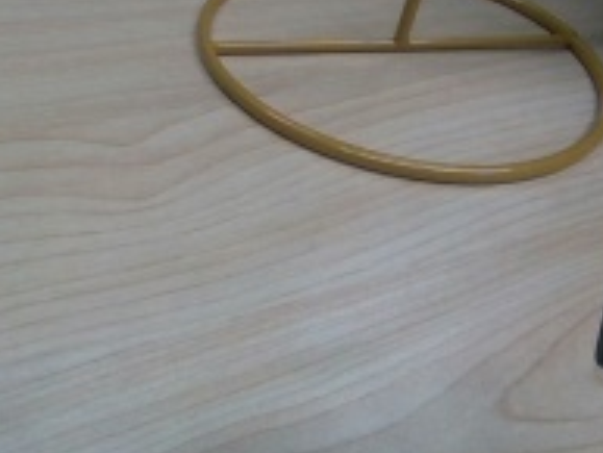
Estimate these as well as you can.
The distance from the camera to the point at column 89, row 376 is one hundred forty-four millimetres.
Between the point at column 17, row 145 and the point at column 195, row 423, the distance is one hundred five millimetres.
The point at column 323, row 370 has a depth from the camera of one hundred fifty-seven millimetres.
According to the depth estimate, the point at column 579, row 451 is one hundred fifty-five millimetres from the camera.
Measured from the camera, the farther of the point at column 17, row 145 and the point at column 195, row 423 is the point at column 17, row 145.
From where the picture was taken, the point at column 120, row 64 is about two hundred thirty-four millimetres away.
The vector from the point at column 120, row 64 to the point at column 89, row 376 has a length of one hundred thirty millimetres.
